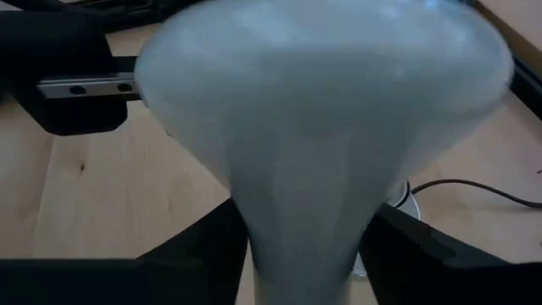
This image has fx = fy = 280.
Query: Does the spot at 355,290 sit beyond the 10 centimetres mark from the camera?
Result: Yes.
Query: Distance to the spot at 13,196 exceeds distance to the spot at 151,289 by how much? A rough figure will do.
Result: 24 centimetres.
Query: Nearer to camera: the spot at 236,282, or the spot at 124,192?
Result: The spot at 236,282.
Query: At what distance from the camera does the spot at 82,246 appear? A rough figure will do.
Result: 25 centimetres.
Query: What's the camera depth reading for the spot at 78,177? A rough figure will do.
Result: 28 centimetres.
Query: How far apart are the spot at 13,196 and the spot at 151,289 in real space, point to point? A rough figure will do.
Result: 34 centimetres.
